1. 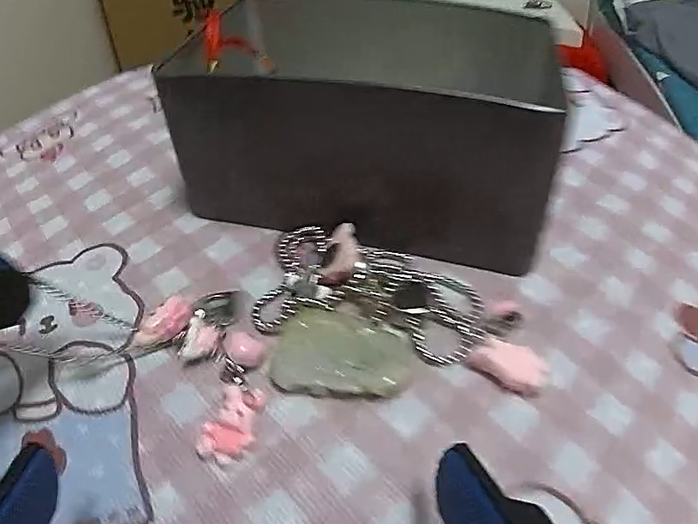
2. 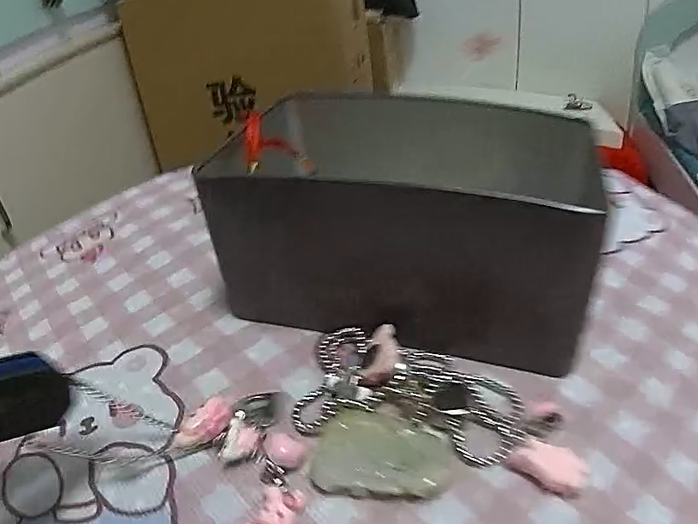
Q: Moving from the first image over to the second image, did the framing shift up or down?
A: up
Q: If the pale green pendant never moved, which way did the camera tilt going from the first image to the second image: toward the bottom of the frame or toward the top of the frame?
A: toward the top of the frame
